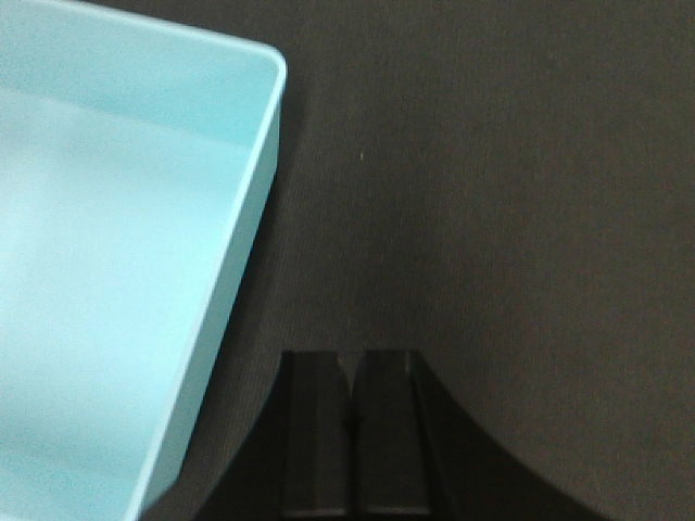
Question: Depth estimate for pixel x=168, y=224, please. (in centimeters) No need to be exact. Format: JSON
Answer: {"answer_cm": 35}

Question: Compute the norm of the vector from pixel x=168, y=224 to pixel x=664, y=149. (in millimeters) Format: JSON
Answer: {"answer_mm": 346}

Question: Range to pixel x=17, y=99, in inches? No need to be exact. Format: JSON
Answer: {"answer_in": 15}

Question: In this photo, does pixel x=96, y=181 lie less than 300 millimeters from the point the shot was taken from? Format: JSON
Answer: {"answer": false}

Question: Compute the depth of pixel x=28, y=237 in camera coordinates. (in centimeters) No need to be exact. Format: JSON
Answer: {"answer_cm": 35}

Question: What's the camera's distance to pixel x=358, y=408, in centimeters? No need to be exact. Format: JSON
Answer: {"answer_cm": 10}

